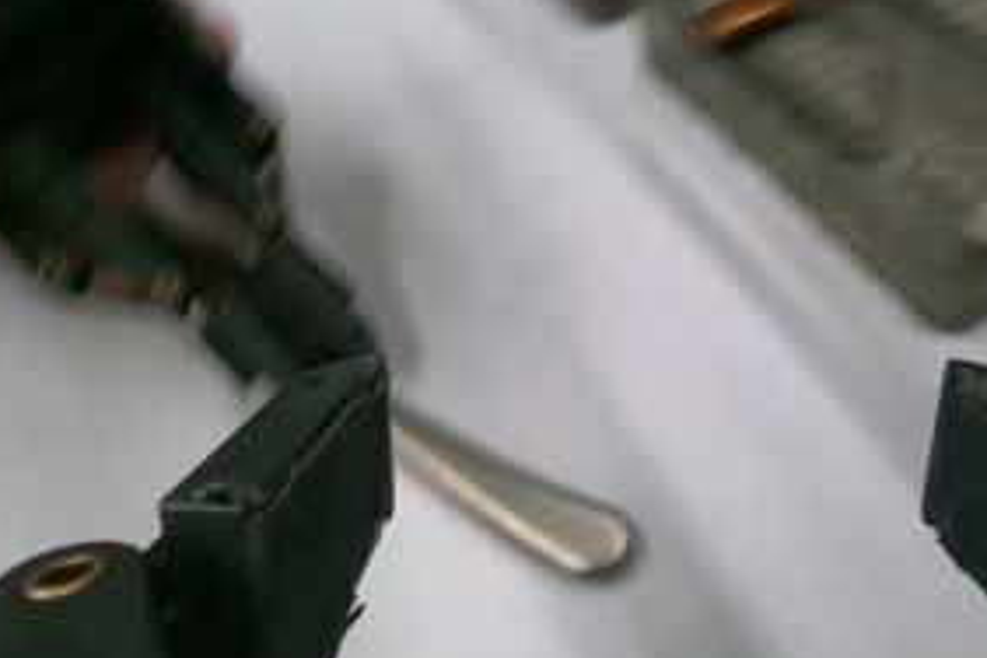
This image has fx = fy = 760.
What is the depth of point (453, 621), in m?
0.167
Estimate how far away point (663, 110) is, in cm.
25.4
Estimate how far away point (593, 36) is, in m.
0.285
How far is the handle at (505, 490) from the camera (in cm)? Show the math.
True size: about 1.5 cm
Opposite edges: (490, 522), (518, 466)
Size in the image = sqrt((518 - 490)^2 + (522 - 466)^2) = 63 px
Distance from the camera = focal length * true size / size in the image = 760 * 1.5 / 63 = 18.1 cm
